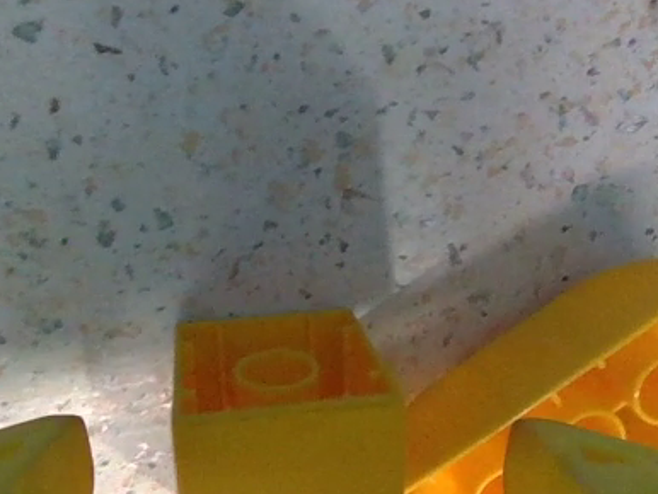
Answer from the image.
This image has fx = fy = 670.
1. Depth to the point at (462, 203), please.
Roughly 11.9 cm
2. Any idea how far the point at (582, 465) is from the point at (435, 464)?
Roughly 3.3 cm
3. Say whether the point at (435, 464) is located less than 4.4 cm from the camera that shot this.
No
